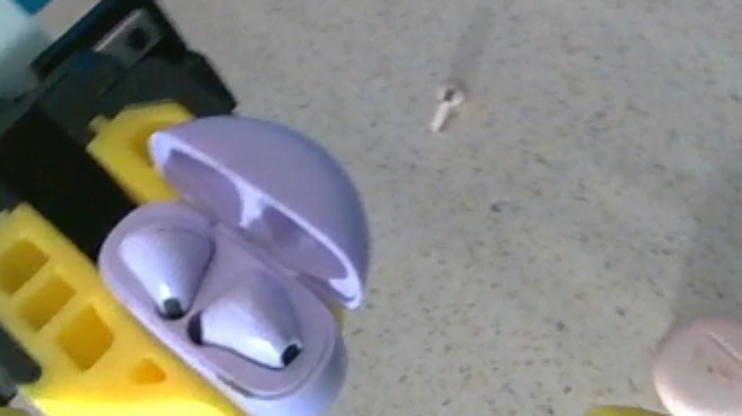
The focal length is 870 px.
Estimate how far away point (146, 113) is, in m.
0.184
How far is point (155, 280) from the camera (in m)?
0.146
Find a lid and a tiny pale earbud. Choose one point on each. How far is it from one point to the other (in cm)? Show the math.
Lid: at (252, 174), depth ≈ 14.0 cm
Tiny pale earbud: at (168, 258), depth ≈ 14.6 cm
Offset across the image ≈ 2.0 cm
Depth offset = 14.6 − 14.0 = 0.6 cm
Straight-line distance = √(offset across the image² + depth offset²) = √(2.0² + 0.6²) = 2.1 cm
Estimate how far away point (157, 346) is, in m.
0.154
